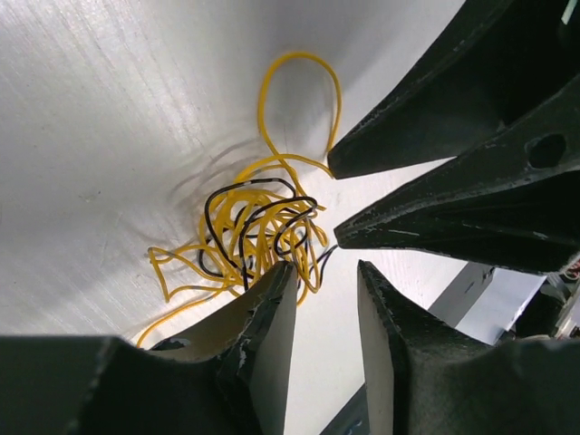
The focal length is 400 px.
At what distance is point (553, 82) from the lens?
0.398ft

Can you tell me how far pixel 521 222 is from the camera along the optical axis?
0.371 feet

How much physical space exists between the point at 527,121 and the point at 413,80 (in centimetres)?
4.7

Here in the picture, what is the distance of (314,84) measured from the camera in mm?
160

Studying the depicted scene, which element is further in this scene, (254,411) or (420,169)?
(420,169)

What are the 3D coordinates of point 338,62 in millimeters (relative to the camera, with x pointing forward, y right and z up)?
(163, 20, 64)

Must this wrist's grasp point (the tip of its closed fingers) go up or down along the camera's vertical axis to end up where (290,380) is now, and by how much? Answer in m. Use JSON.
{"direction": "down", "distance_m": 0.087}

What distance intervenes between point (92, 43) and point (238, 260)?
9.4 cm

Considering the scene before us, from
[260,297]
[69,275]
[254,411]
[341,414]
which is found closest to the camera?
[254,411]

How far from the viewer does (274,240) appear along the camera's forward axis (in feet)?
0.563

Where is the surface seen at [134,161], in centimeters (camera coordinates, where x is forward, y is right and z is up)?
(12.7, -4.8, 1.7)

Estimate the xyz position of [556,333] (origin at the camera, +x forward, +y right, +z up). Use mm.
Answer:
(2693, 1977, -858)

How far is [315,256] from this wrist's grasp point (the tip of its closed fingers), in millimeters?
64

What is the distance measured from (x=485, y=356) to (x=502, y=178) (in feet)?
0.243

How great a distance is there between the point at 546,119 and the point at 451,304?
0.394 m

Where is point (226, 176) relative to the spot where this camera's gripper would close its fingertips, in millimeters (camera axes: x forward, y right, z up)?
(3, -38, 35)

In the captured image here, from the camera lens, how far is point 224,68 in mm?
132

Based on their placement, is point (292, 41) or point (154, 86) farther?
point (292, 41)

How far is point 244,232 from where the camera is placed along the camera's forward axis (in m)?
0.162

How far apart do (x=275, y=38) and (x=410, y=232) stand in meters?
0.083

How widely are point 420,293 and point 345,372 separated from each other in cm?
10.0

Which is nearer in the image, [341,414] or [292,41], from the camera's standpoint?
[292,41]

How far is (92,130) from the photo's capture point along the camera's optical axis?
0.115 metres

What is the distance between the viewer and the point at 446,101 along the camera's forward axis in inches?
5.08

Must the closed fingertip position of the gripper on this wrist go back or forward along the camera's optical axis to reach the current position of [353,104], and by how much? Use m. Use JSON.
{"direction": "forward", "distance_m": 0.032}

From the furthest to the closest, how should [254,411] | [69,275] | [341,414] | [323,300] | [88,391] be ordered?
[341,414], [323,300], [69,275], [254,411], [88,391]

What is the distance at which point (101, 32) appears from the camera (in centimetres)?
10.6
